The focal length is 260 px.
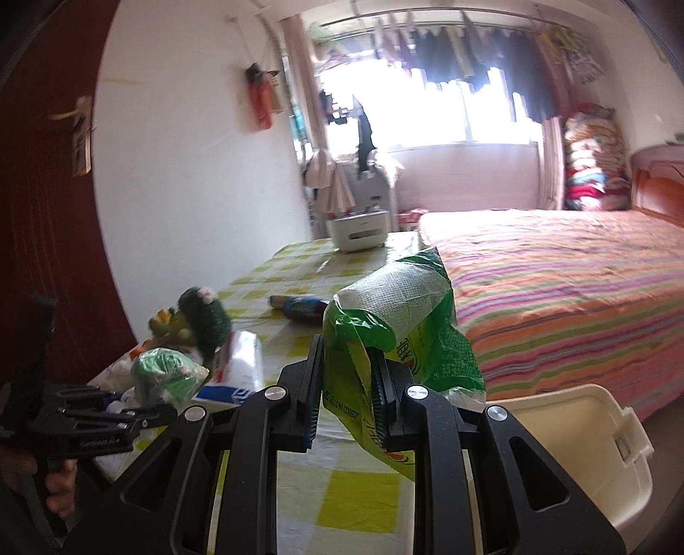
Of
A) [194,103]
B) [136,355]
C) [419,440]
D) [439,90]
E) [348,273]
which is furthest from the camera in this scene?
[439,90]

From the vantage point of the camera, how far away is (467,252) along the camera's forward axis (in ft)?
2.200

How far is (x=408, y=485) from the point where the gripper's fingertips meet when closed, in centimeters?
12.6

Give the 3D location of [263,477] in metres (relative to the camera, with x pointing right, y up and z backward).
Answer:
(-0.019, -0.046, -0.046)

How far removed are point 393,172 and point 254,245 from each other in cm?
151.2

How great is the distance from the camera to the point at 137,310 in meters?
0.592

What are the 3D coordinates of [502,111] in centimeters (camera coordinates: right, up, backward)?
(170.9, 182.0, -200.4)

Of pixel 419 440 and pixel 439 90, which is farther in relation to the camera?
pixel 439 90

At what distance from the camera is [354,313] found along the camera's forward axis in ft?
0.350

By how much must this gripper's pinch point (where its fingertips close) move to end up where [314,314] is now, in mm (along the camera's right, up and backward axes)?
(-47, -17, -283)

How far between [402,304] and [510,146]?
9.916 feet

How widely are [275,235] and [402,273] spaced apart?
1.348m

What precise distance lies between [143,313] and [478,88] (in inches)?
107.24

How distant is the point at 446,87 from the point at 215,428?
277.3cm

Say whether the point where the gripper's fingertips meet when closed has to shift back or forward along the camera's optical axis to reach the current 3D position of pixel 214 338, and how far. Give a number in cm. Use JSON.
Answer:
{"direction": "forward", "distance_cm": 21.2}

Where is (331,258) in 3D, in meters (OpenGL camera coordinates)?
(-0.040, 0.068, -0.837)

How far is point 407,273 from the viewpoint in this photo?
12.7cm

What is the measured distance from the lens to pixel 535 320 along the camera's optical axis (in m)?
0.308

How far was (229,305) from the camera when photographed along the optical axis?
1.877 ft

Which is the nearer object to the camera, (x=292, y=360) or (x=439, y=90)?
(x=292, y=360)

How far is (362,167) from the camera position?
195.8 cm

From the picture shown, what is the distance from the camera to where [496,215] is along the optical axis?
46.05 inches

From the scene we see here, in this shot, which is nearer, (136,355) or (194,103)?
(136,355)

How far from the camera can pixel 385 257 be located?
2.459 ft

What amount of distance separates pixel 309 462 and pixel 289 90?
200.9 cm

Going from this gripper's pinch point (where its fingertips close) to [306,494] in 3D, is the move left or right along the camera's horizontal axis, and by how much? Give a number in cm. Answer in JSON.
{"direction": "left", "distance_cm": 3.0}

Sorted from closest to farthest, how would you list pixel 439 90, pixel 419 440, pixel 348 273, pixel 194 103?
pixel 419 440 < pixel 348 273 < pixel 194 103 < pixel 439 90
